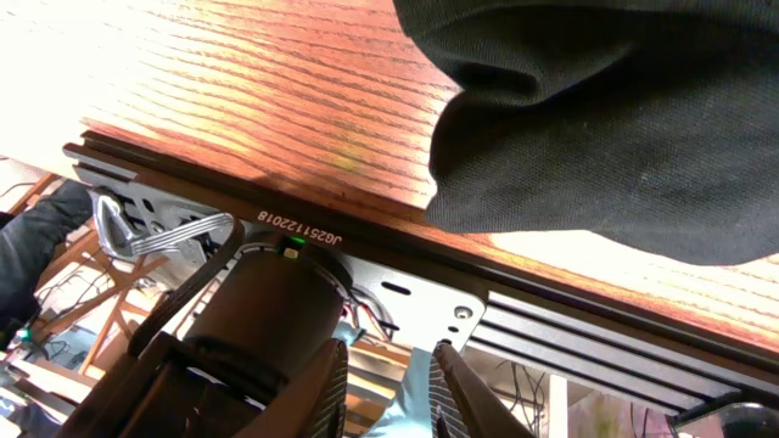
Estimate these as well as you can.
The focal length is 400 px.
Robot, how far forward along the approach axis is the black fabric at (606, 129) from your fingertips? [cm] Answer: 4.1
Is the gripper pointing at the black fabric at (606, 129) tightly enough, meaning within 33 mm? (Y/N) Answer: N
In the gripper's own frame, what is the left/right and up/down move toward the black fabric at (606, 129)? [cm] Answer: right: 6.2, then up: 4.6
